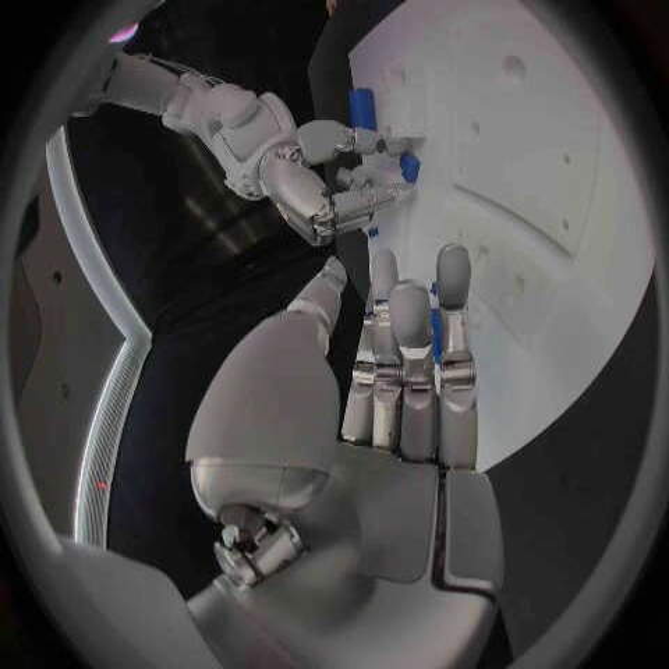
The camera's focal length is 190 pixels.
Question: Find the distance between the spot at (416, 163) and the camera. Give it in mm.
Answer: roughly 151 mm

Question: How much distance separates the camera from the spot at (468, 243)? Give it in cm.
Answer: roughly 13.0 cm

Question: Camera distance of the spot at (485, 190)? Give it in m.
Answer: roughly 0.097 m

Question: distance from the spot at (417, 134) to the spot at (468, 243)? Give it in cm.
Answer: roughly 9.5 cm

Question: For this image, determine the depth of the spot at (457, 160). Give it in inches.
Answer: roughly 4.4 in

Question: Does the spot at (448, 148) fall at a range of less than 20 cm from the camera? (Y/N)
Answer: Y

